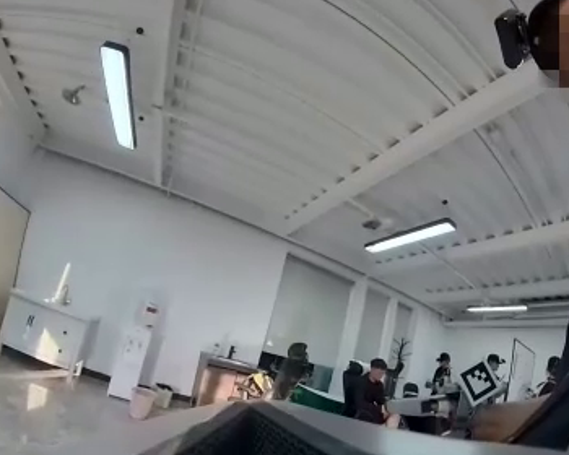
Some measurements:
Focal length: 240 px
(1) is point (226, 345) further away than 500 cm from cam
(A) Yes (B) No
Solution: B
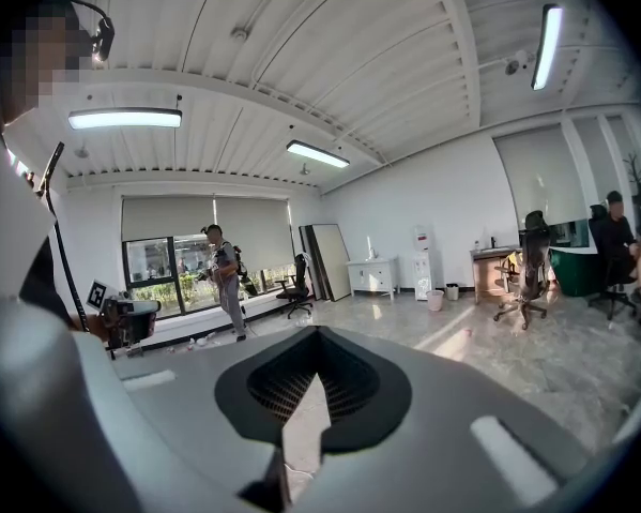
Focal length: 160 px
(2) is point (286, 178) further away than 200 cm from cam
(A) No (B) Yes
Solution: B
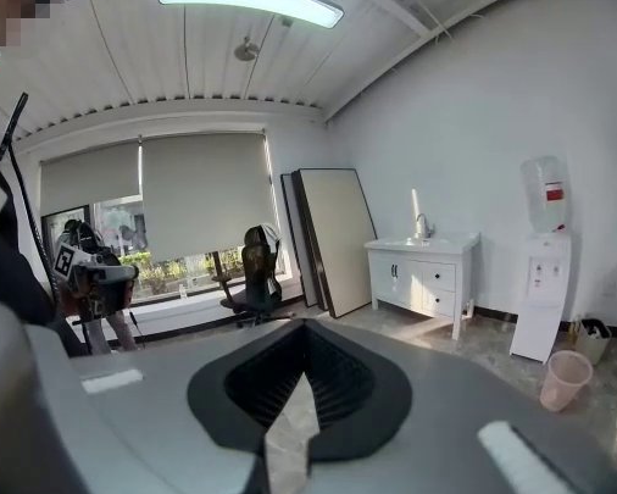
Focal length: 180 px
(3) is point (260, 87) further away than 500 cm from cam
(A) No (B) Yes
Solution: A
